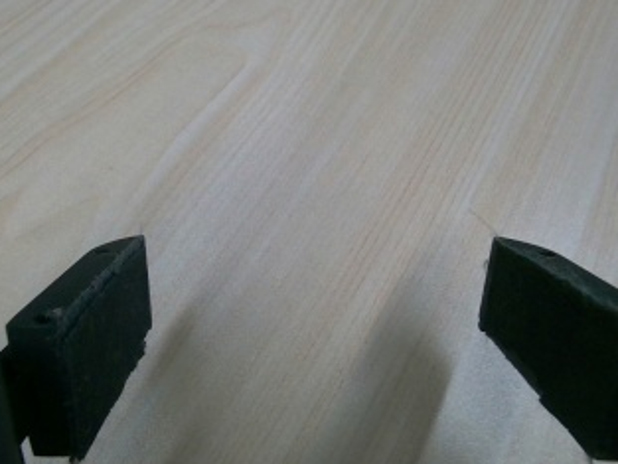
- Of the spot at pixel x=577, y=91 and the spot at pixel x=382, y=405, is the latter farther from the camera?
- no
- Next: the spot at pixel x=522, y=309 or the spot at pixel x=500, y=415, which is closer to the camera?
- the spot at pixel x=522, y=309
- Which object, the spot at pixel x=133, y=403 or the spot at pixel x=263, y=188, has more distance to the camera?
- the spot at pixel x=263, y=188
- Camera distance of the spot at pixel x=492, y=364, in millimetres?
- 116 millimetres
